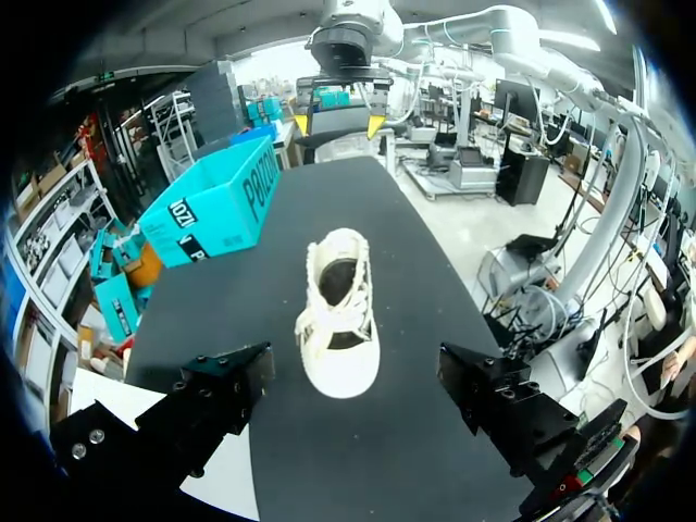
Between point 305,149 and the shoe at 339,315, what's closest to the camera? shoe at 339,315
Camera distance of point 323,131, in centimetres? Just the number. 124.2
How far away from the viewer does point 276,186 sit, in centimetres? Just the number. 67.3
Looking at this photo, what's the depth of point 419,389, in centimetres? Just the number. 24.8
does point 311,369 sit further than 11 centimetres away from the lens yes
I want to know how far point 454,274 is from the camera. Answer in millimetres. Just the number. 369
